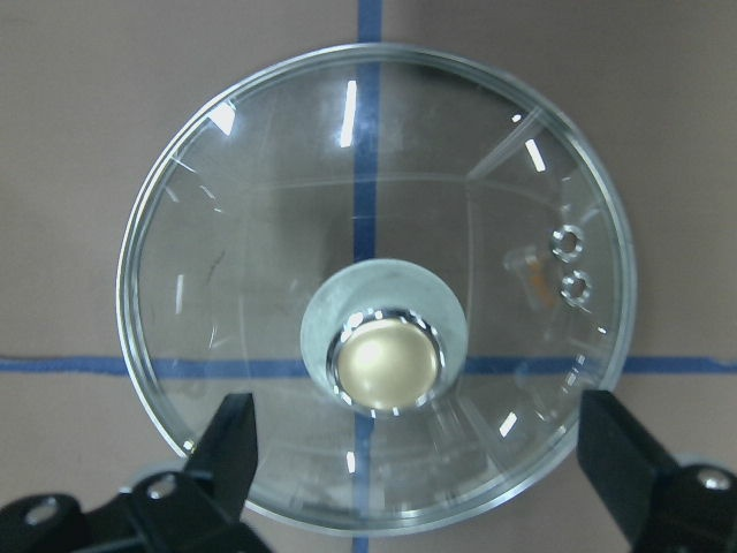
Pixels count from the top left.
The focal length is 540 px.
Hey, which is nearer the camera, the point at [618, 486] or the point at [84, 494]? Tell me briefly.
It's the point at [618, 486].
Hey, which is nearer the camera, the point at [335, 448] or the point at [35, 141]? Tell me briefly.
It's the point at [35, 141].
Hey, which is nearer the camera, the point at [279, 417] or the point at [348, 62]? Tell me briefly.
It's the point at [348, 62].
How far from the camera would you say the point at [381, 245] is (inches)? Tell me briefly.
It's roughly 10.1 inches from the lens.
